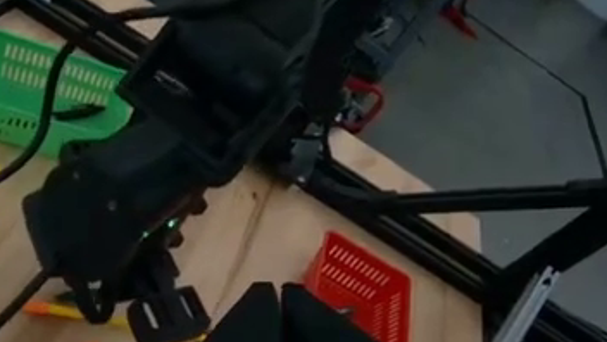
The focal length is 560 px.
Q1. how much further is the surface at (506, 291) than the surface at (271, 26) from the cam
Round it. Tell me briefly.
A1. 46 cm.

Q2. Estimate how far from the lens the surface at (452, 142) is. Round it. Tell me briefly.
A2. Its depth is about 312 cm.

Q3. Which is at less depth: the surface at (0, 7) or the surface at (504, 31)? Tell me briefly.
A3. Should be the surface at (0, 7).

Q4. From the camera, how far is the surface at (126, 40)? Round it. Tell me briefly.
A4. I'd estimate 72 cm.

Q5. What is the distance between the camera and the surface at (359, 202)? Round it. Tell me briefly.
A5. Roughly 73 cm from the viewpoint.

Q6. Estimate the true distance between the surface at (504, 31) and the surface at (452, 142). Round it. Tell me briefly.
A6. That's roughly 222 cm.

